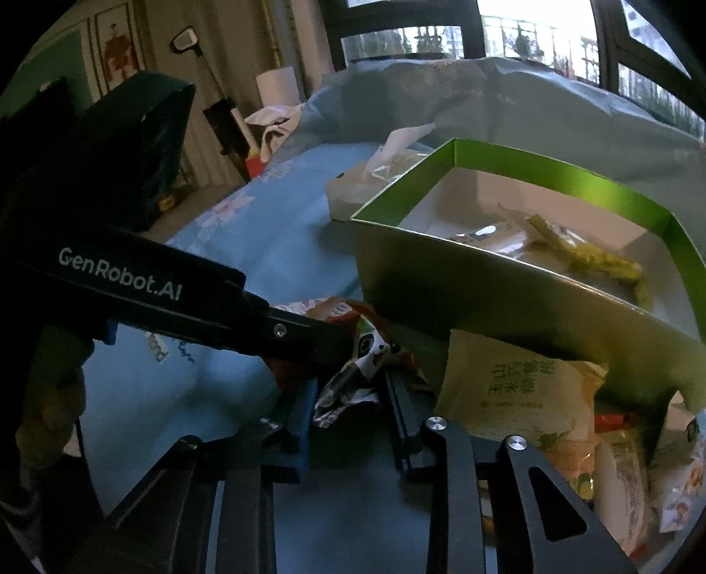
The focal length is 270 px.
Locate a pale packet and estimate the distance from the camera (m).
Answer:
(508, 389), 0.103 m

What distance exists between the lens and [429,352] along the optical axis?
6.08 inches

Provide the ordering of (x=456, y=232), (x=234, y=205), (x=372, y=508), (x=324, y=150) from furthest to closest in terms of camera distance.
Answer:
(x=324, y=150), (x=234, y=205), (x=456, y=232), (x=372, y=508)

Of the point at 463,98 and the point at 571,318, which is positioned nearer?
the point at 571,318

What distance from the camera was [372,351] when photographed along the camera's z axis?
0.348ft

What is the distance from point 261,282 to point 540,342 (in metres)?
0.205

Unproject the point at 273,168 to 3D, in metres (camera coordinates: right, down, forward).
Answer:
(-0.145, -0.250, 0.453)

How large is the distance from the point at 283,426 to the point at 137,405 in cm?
16.4

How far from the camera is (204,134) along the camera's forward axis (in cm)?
140.8

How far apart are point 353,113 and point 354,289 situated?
0.530 meters

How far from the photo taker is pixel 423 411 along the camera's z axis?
8.5 cm

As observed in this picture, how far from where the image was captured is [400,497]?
0.327ft

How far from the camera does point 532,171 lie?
20.8cm

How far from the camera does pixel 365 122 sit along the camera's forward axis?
1.663ft

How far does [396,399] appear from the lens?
0.089 metres

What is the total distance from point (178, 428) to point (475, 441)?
0.167 meters

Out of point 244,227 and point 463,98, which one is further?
point 463,98

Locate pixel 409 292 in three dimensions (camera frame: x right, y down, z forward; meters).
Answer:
(0.032, -0.005, 0.149)
